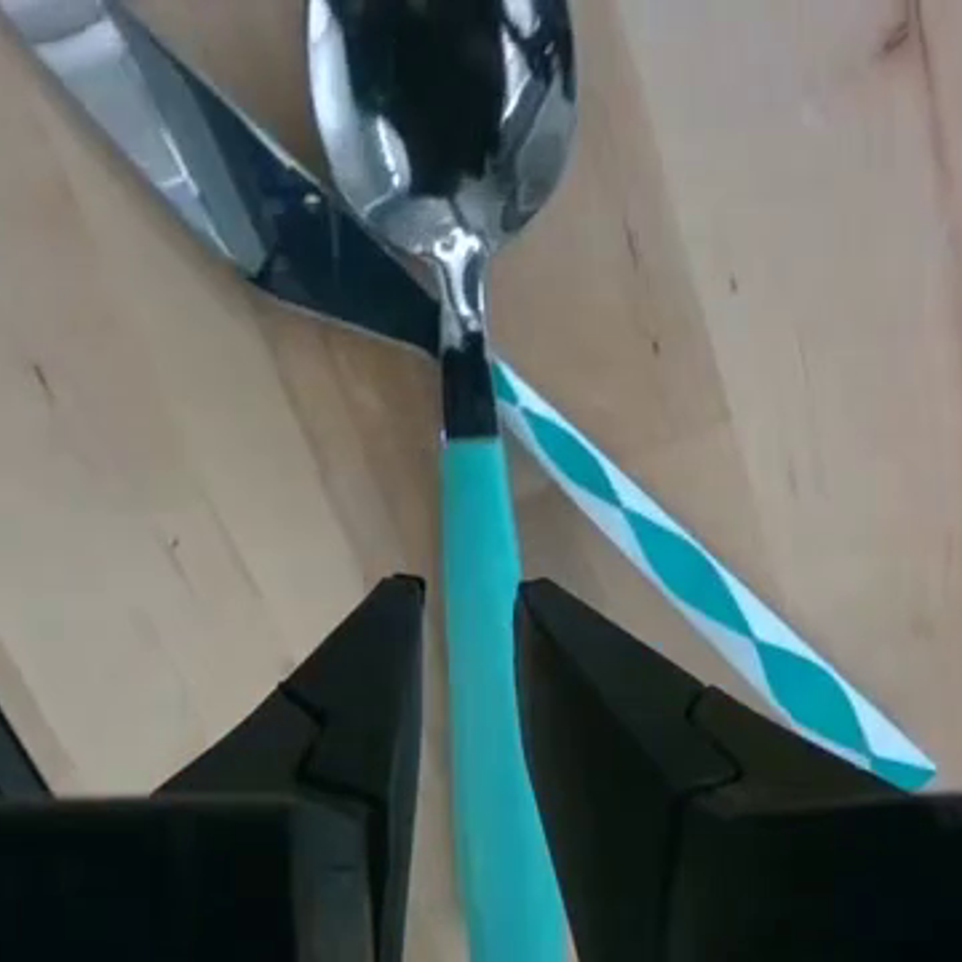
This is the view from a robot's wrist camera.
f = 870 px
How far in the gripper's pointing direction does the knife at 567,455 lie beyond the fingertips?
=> 3.9 cm.
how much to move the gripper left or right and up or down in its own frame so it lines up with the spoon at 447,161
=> Left: 0.5 cm; up: 5.4 cm.
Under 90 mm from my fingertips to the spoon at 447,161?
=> Yes.
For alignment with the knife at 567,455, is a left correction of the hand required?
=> No.
